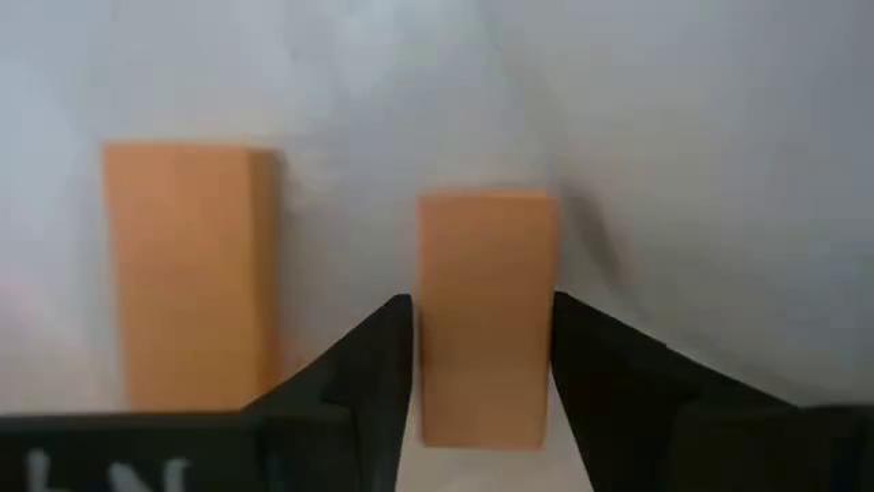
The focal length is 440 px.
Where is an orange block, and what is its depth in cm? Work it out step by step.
Position in the image: (485, 315)
Endpoints: (482, 448), (490, 190)
Span in pixels = sqrt((490 - 482)**2 + (448 - 190)**2) = 258 px
Physical span ~ 6.2 cm
Depth = focal length * physical span / span in pixels = 440 * 6.2 / 258 = 10.6 cm
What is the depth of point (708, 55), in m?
0.105
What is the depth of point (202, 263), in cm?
10.3
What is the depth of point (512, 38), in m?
0.105
